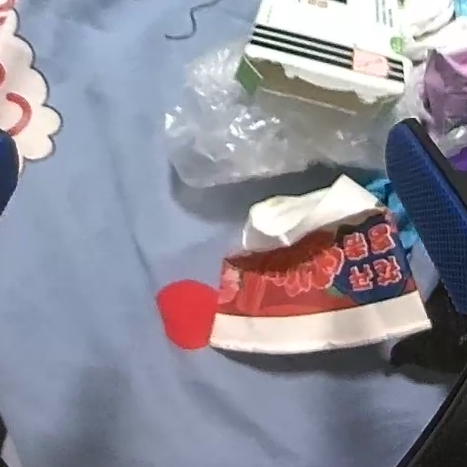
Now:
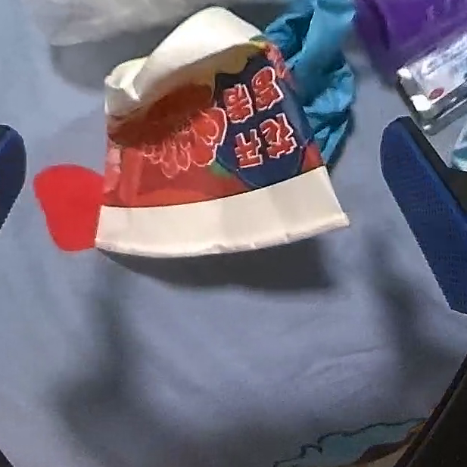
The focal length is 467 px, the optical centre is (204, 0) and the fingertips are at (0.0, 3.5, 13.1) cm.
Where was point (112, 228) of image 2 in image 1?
[228, 331]
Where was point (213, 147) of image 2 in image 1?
[331, 275]
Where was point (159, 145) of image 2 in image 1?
[283, 272]
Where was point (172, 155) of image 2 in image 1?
[296, 280]
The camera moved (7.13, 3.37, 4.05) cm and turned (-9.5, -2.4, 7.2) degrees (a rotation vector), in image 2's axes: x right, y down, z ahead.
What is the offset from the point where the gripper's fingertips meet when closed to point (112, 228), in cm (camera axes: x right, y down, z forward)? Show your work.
In image 1: (228, 331)
Lens distortion: too large to triangulate
Depth ≈ 15.7 cm
Right of the camera ≈ -3.4 cm
Down from the camera ≈ 8.5 cm
Offset = (right, down, depth) − fingertips = (-3.4, 8.5, 15.7) − (0.0, 3.5, 13.1) = (-3.4, 5.0, 2.6) cm
Is that point where the fingertips would close? no
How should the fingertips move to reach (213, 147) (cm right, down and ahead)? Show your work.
In image 1: (331, 275)
Lens distortion: too large to triangulate
Depth ≈ 14.2 cm
Right of the camera = (x − centre x) × depth / focal length = (213 − 204) × 14.2 / 467 = 0.3 cm
Down from the camera = (y − centre y) × depth / focal length = (147 − 0) × 14.2 / 467 = 4.5 cm
Offset = (right, down, depth) − fingertips = (0.3, 4.5, 14.2) − (0.0, 3.5, 13.1) = (0.3, 1.0, 1.1) cm
Is that point where the fingertips would close? maybe
